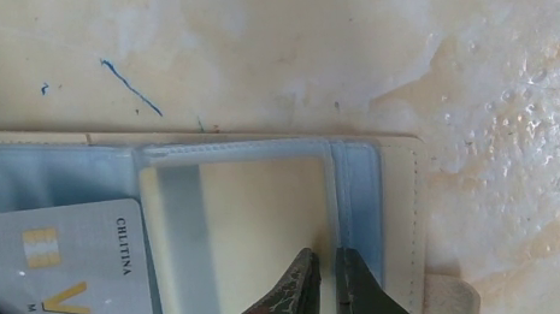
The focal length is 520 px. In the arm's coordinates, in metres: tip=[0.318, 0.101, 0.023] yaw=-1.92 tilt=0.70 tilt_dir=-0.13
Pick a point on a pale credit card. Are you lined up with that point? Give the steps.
Pale credit card: at (47, 266)
Spot straight below the gripper: (332, 253)
Error right in the picture ≈ -0.077 m
Error up in the picture ≈ -0.002 m
Picture right, in the arm's axes = (cos(yaw), sin(yaw)) = (cos(-1.92), sin(-1.92)) = (-0.342, -0.940)
Picture up, in the arm's axes = (-sin(yaw), cos(yaw)) = (0.940, -0.342)
Move = error right × picture right + error up × picture up = -0.077 × (-0.342, -0.940) + (-0.002) × (0.940, -0.342) = (0.024, 0.073) m
New position = tip + move = (0.318, 0.101) + (0.024, 0.073) = (0.342, 0.174) m
Length of the move = √(0.024² + 0.073²) = 0.077 m
Lined up (within 0.02 m)? 0.077 ≥ 0.02, so no
